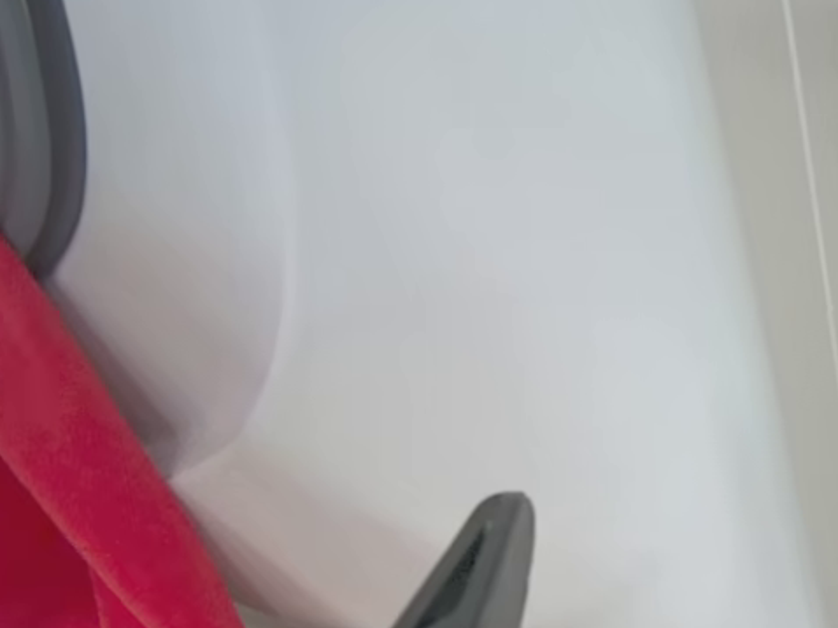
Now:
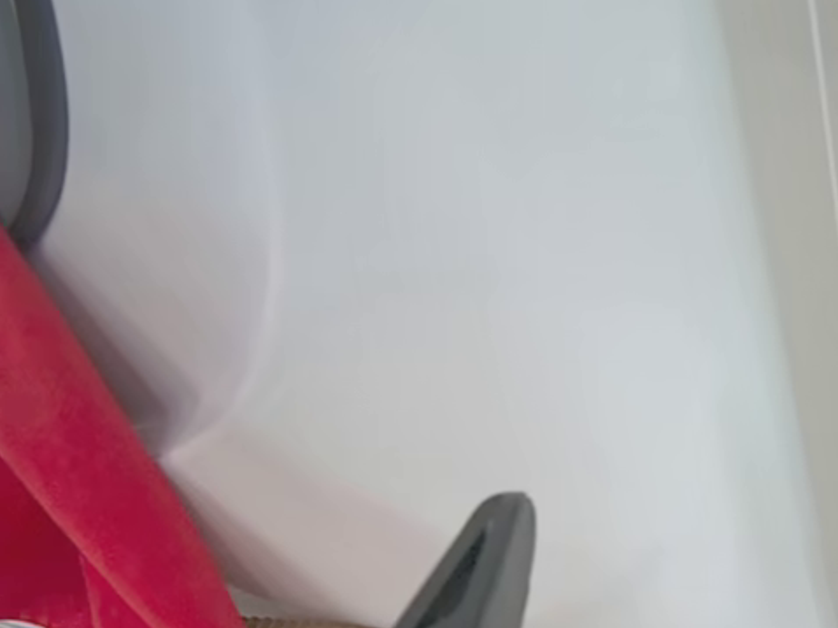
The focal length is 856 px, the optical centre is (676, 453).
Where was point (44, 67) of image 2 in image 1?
[65, 107]
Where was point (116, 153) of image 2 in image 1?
[132, 187]
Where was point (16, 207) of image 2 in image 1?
[33, 239]
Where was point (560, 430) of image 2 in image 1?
[559, 446]
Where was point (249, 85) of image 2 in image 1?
[266, 126]
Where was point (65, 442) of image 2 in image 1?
[79, 463]
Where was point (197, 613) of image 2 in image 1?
[205, 627]
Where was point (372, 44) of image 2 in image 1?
[385, 92]
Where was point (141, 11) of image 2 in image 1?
[161, 56]
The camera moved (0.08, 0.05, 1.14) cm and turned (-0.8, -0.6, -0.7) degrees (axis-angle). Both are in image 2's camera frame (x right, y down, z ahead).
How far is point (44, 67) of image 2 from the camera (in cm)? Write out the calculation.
In image 1: (65, 107)
Lens distortion: too large to triangulate
Depth: about 19.8 cm
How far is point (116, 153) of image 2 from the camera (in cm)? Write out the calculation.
In image 1: (132, 187)
Lens distortion: too large to triangulate
Depth: about 21.2 cm
